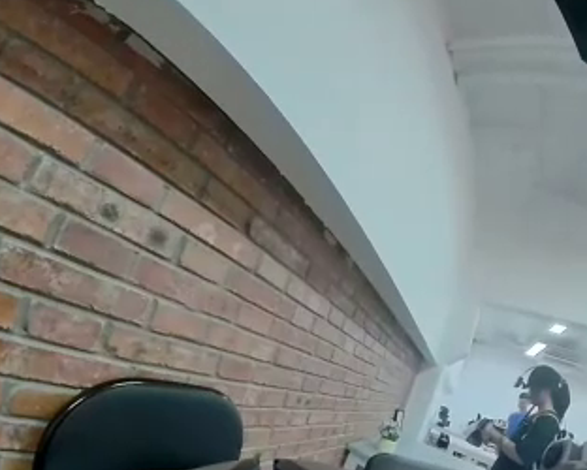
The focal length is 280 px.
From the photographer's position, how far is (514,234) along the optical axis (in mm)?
2631

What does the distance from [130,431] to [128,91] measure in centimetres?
52.1

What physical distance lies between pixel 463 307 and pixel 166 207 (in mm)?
2802

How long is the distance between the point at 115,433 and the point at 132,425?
3.0cm

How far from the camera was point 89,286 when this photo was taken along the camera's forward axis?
1.115ft

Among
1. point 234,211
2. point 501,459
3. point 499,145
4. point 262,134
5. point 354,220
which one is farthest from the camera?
point 499,145

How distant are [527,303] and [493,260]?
0.536m

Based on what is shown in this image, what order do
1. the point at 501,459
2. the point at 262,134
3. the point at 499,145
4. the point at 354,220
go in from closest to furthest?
the point at 262,134, the point at 354,220, the point at 501,459, the point at 499,145

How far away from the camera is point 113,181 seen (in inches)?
14.72

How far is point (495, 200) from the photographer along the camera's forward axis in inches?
110.26

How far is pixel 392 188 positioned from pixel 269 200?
1.230 ft

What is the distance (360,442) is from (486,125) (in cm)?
246.4

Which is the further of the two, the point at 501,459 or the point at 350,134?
the point at 501,459

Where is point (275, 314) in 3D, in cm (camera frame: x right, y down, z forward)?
(-4.2, 18.8, 66.0)

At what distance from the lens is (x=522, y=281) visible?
236.4cm

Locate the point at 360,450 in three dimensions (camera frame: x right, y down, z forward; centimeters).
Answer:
(35.9, 103.4, 111.8)

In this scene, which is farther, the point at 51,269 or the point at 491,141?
the point at 491,141

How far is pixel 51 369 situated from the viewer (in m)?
0.282

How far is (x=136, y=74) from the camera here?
392 mm

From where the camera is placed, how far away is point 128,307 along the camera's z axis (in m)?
0.384

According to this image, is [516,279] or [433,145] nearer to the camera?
[433,145]

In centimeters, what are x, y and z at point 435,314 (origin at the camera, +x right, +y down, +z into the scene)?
(88.7, 45.1, 162.8)

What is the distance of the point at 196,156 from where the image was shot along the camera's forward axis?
1.581 feet
